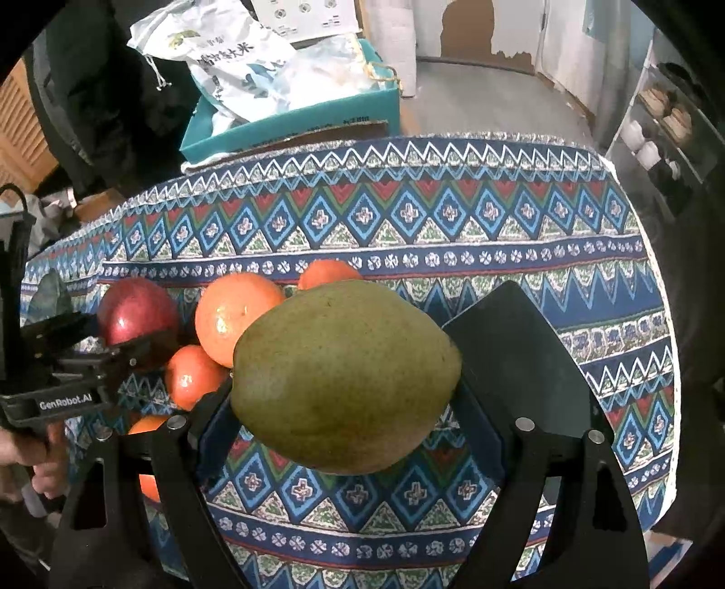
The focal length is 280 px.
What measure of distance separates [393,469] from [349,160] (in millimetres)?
240

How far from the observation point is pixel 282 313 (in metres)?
0.092

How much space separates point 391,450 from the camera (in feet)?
0.286

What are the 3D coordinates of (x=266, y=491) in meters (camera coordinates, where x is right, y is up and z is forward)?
(-0.058, -0.136, 0.151)

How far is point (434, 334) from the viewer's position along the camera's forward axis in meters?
0.096

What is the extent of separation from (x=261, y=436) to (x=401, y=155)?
228 mm

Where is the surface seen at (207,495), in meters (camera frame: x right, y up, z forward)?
(-0.108, -0.153, 0.148)

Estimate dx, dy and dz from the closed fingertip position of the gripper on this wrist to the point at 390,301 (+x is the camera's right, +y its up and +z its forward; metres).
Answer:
(0.013, 0.034, -0.034)

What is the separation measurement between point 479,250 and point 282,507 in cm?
23.7

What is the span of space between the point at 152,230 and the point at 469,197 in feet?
1.048

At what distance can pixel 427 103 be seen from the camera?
0.866 meters

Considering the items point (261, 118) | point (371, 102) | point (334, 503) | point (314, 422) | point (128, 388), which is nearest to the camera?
point (314, 422)

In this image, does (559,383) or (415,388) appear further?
(559,383)

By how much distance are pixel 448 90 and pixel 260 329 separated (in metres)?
1.268

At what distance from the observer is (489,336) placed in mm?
170

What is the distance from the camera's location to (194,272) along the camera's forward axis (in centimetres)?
22.9

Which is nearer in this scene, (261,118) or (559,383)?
(559,383)

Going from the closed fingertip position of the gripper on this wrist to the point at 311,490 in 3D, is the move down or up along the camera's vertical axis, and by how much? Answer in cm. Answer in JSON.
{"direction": "down", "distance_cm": 9.3}

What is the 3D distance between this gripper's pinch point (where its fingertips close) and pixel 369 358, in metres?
0.050

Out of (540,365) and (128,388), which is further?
(128,388)

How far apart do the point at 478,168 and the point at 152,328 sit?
28.6 centimetres

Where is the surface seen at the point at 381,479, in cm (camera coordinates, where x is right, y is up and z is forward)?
(2.0, -11.8, 14.9)

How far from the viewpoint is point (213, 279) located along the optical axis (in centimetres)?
22.4

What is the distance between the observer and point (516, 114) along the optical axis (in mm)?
801

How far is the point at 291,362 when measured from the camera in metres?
0.081

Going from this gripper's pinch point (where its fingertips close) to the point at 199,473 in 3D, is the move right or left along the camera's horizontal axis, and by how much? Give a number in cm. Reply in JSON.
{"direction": "left", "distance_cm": 4.4}

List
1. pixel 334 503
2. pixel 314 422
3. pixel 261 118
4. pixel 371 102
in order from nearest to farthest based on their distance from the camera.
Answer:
pixel 314 422 → pixel 334 503 → pixel 371 102 → pixel 261 118
